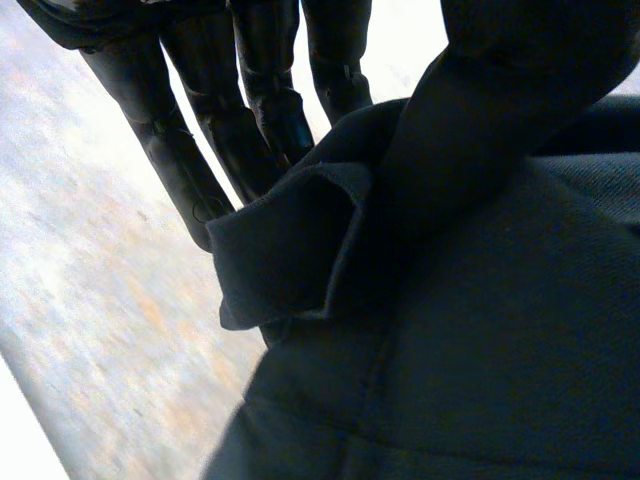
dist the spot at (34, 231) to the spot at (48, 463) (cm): 37.0
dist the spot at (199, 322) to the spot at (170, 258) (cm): 12.2
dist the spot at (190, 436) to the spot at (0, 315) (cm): 36.8
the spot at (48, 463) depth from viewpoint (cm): 57.5
